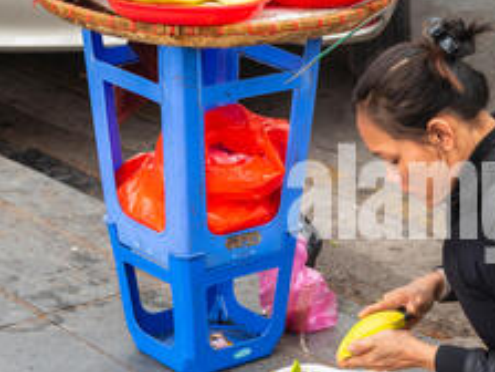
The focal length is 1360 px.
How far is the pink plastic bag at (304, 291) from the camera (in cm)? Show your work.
Opposite edges: (295, 246), (336, 322)
True size ≈ 22.7 cm
Size in the image = √((336 - 295)² + (322 - 246)²) = 86 px
Distance = focal length × true size / size in the image = 1360 × 22.7 / 86 = 359.0 cm
